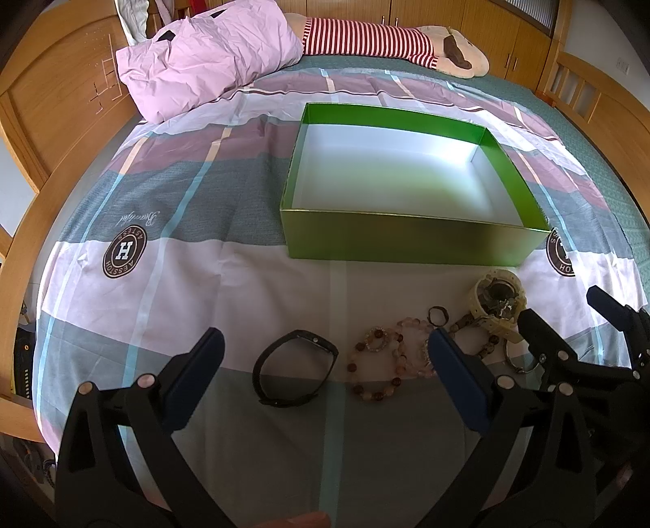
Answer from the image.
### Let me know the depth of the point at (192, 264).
0.240m

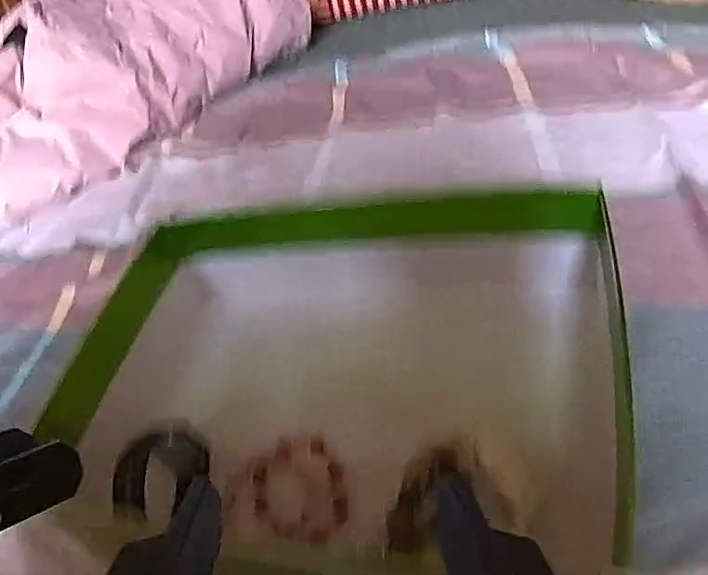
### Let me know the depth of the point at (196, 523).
0.096m

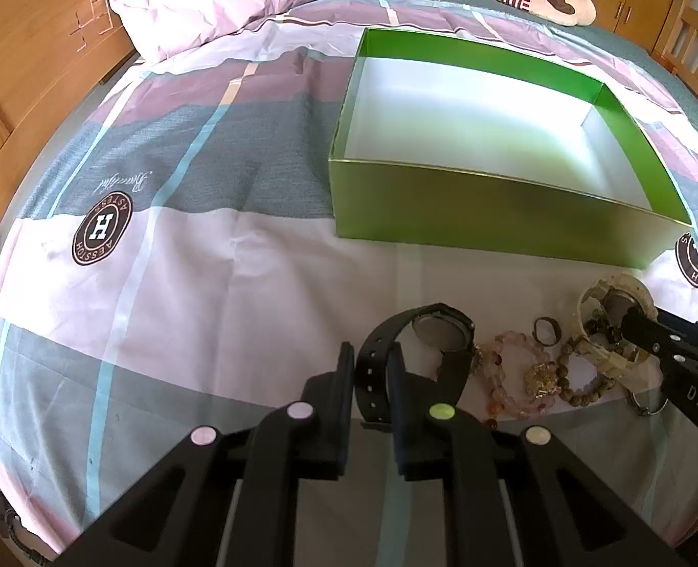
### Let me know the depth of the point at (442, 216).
0.175m

